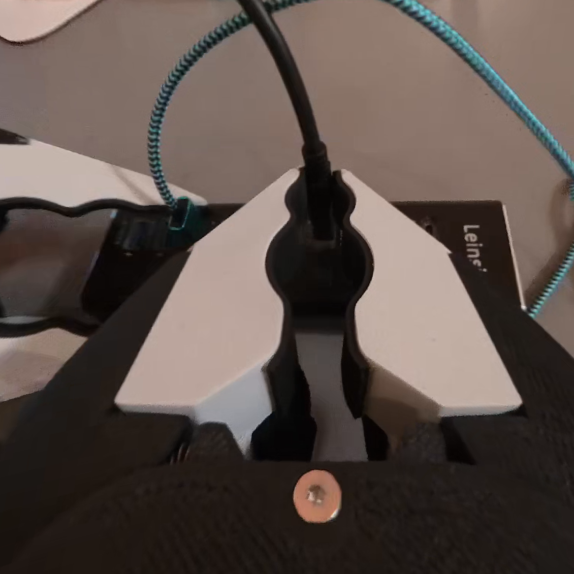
Where along the depth axis is the spot at pixel column 392, row 331, counting from the camera, in centimetres? Round it. Just the number. 8
nearer the camera? the spot at pixel column 421, row 452 or the spot at pixel column 520, row 41 spot at pixel column 421, row 452
How far does the spot at pixel column 344, row 469 lie from the point of view of this shot, in centimetres? Round it. Just the number. 6
Tell me the distance from the camera to the spot at pixel column 401, row 358. (Unit: centimetres) Round it. Just the number. 7
What's the range from the camera to the spot at pixel column 468, row 56, in centimetres? Round it. Just the number. 10
How far does the camera sit from the spot at pixel column 476, row 302, in centimetres? Round it. Just the number. 8
In the actual world, the spot at pixel column 520, row 41 is how far from the spot at pixel column 401, row 358, in centimetres? Round it. Just the number. 24
